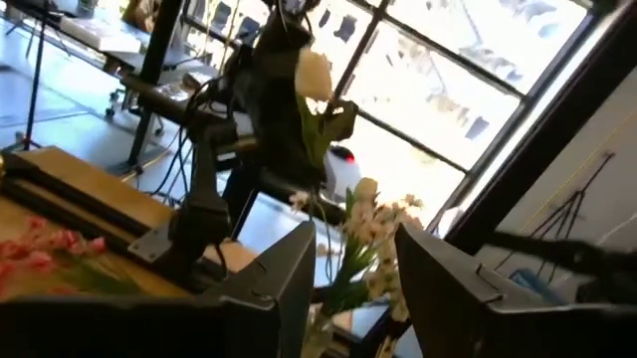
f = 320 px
| depth order the surface at column 472, row 78 vs the surface at column 254, row 257 - farther | the surface at column 472, row 78 |
| the surface at column 475, row 99 distance from lens | 11 ft |
| estimated depth of the surface at column 604, row 166 | 9 ft |
